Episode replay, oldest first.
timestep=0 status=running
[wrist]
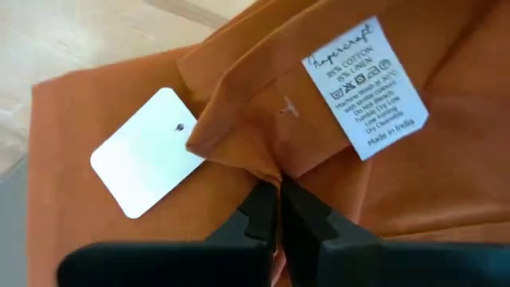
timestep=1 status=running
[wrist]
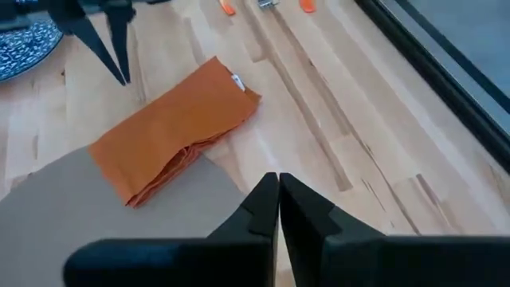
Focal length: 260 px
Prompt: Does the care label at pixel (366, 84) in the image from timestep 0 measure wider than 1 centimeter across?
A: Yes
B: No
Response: A: Yes

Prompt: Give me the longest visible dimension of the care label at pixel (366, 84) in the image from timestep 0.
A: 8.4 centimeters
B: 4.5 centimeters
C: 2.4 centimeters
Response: B: 4.5 centimeters

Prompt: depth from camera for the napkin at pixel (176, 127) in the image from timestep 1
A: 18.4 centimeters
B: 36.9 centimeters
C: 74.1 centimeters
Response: B: 36.9 centimeters

